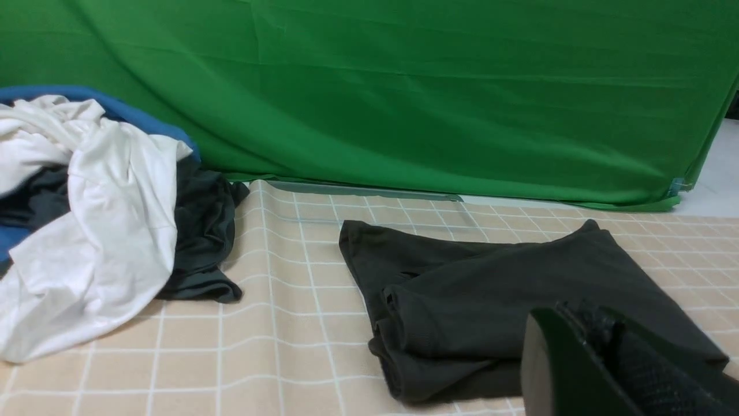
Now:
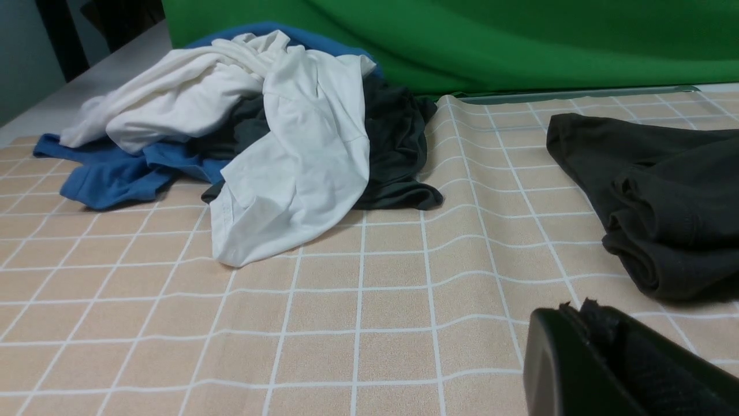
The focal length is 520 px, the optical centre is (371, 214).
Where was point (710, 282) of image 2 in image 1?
[437, 388]
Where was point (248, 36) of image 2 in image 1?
[58, 98]
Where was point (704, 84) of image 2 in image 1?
[466, 194]
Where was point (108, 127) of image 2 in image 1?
out of view
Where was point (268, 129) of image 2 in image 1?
[69, 210]
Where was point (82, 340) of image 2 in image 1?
out of view
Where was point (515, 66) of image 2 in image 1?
[323, 161]
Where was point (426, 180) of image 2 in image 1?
[229, 270]
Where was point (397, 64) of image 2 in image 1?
[215, 142]
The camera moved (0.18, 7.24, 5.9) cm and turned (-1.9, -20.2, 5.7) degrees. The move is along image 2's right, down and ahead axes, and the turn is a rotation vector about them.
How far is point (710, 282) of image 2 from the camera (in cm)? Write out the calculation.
Same point in image 1: (437, 388)
Lens distortion: small
Corrected for the turn = (437, 388) rotated by (1.9, 20.2, -5.7) degrees = (658, 371)
Disparity in y = 371 - 282 = 89 px
Pixels from centre = 371 - 214 = 157 px
Depth = (focal length * move down - pixels from centre * move ahead) / disparity = (520 * 7.24 - 157 * 5.9) / 89 = (3764.8 - 926.3) / 89 = 2838.5 / 89 = 31.9 cm
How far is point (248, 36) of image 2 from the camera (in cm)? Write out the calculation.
Same point in image 1: (58, 98)
Lens distortion: small
Corrected for the turn = (58, 98) rotated by (1.9, 20.2, -5.7) degrees = (261, 115)
Disparity in y = 115 - 36 = 79 px
Pixels from centre = 115 - 214 = -99 px
Depth = (focal length * move down - pixels from centre * move ahead) / disparity = (520 * 7.24 - (-99) * 5.9) / 79 = (3764.8 - (-584.1)) / 79 = 4348.9 / 79 = 55.0 cm
